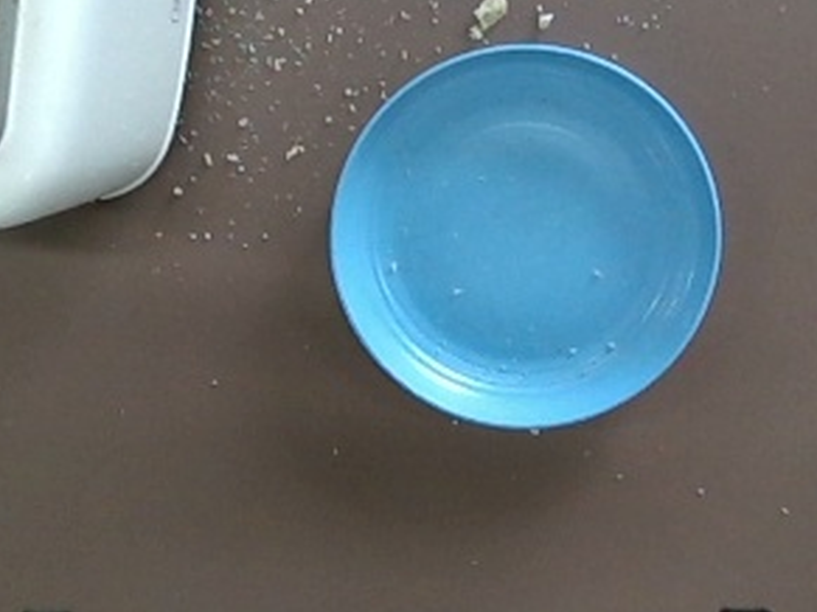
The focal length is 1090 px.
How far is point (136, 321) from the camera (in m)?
0.584
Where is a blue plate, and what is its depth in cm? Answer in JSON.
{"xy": [526, 231], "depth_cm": 56.8}
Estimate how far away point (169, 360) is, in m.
0.588
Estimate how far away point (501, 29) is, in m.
0.556
